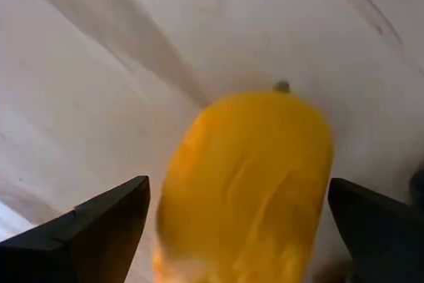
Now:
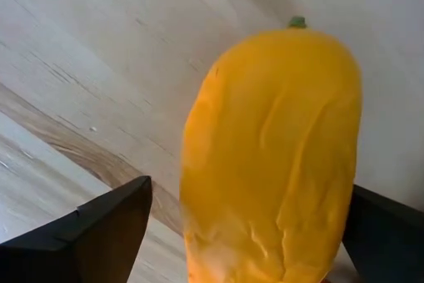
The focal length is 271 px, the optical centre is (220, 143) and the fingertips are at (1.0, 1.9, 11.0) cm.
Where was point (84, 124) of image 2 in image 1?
[15, 175]
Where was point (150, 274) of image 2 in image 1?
out of view
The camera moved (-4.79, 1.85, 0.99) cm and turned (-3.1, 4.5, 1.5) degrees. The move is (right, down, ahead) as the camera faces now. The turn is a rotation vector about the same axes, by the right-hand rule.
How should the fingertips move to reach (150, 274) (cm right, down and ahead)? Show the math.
In image 1: out of view, so can't triangulate
Depth by eye: about 14.0 cm
Right of the camera = (x - centre x) * depth / focal length = (150 - 220) * 14.0 / 271 = -3.6 cm
Down from the camera = (y - centre y) * depth / focal length = (274 - 143) * 14.0 / 271 = 6.8 cm
Offset = (right, down, depth) - fingertips = (-3.6, 6.8, 14.0) - (1.0, 1.9, 11.0) = (-4.6, 4.9, 3.0) cm
Between the fingers? no
